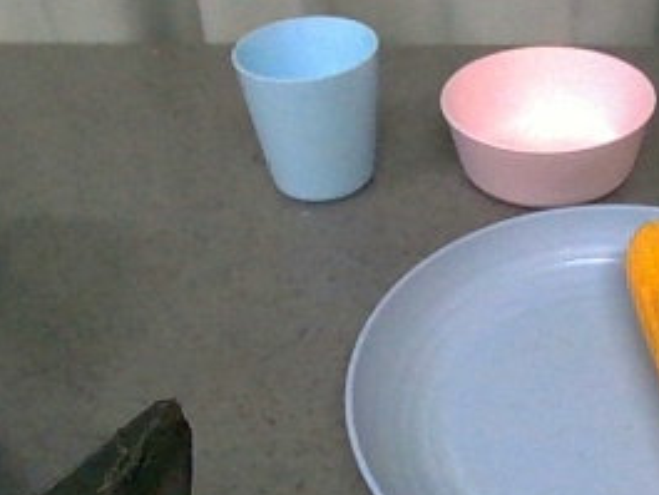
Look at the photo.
the spot at pixel (493,262) depth ... 46 cm
range to the plate @ (518,416) ... 40 cm
depth of the spot at pixel (409,103) ... 64 cm
